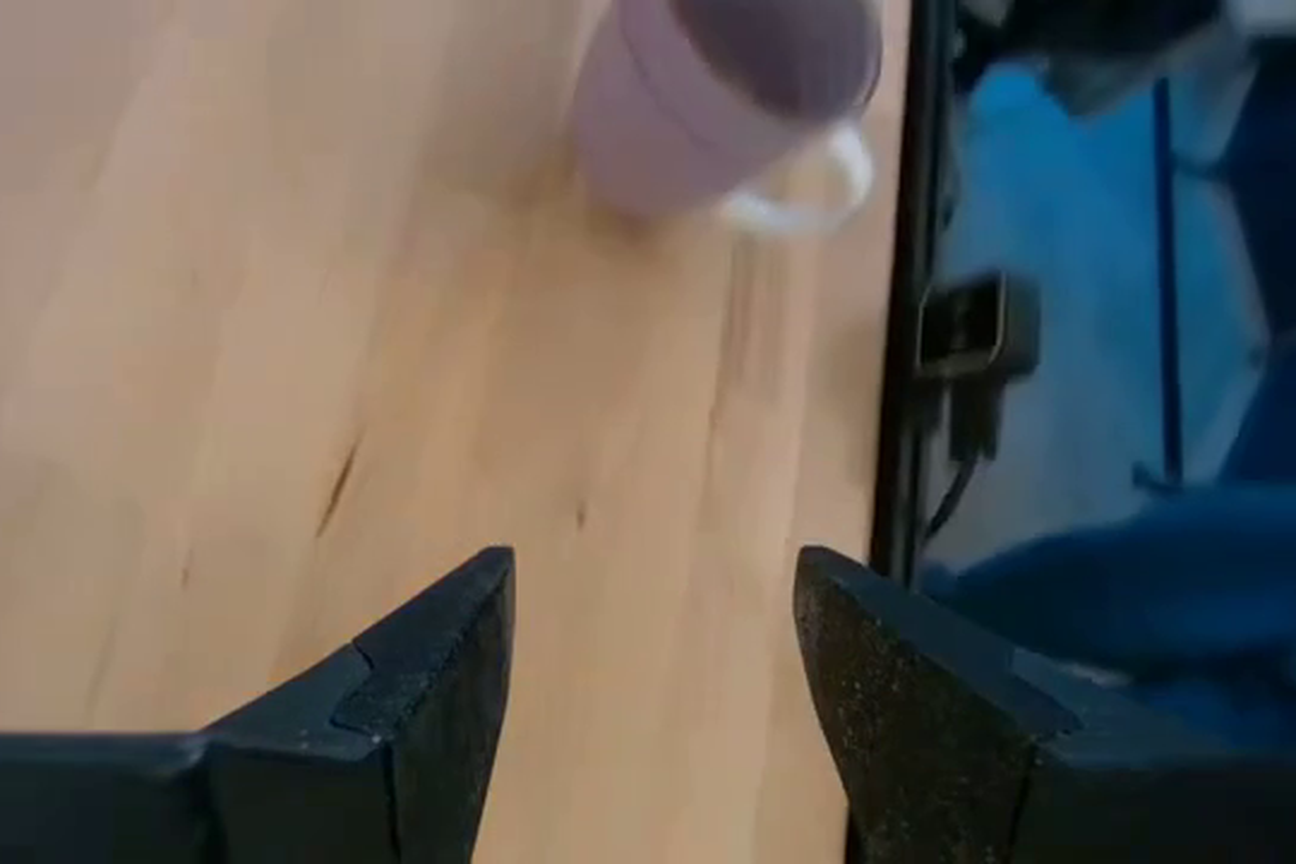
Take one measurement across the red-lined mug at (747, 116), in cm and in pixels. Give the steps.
Actual size ≈ 10.2 cm
Endpoints: (574, 116), (858, 116)
Size in pixels = 858 - 574 = 284 px
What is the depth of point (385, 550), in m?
0.263
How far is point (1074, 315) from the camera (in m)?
1.930
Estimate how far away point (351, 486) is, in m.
0.262
